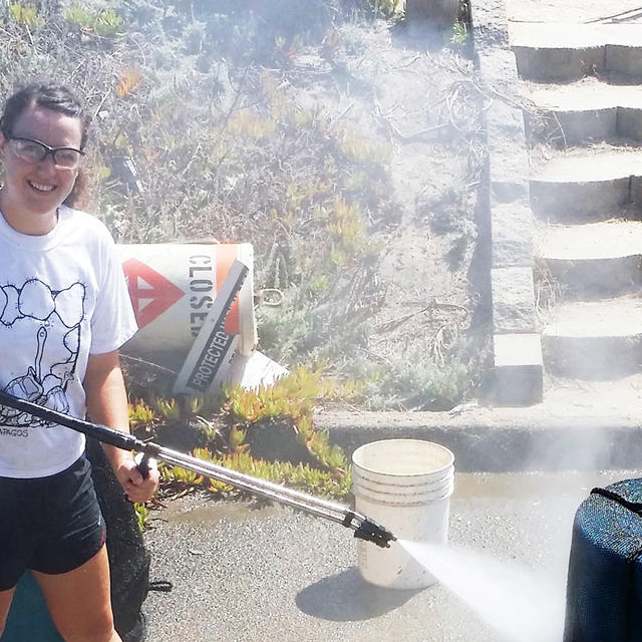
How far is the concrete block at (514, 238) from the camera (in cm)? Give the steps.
Edge pixels: (512, 202), (512, 266)
True span ≈ 35.0 cm
Apparent span = 266 - 202 = 64 px
Focal length ≈ 1290 px
Depth = focal length · true span / apparent span = 1290 · 35.0 / 64 = 705.5 cm
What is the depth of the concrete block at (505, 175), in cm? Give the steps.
Edge pixels: (507, 149), (507, 203)
True span ≈ 30.6 cm
Apparent span = 203 - 149 = 54 px
Depth = focal length · true span / apparent span = 1290 · 30.6 / 54 = 731.0 cm
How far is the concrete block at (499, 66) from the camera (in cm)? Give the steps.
Edge pixels: (476, 65), (517, 65)
True span ≈ 25.7 cm
Apparent span = 517 - 476 = 41 px
Depth = focal length · true span / apparent span = 1290 · 25.7 / 41 = 808.6 cm
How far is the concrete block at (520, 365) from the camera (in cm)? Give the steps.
Edge pixels: (516, 333), (516, 407)
True span ≈ 35.7 cm
Apparent span = 407 - 333 = 74 px
Depth = focal length · true span / apparent span = 1290 · 35.7 / 74 = 622.3 cm
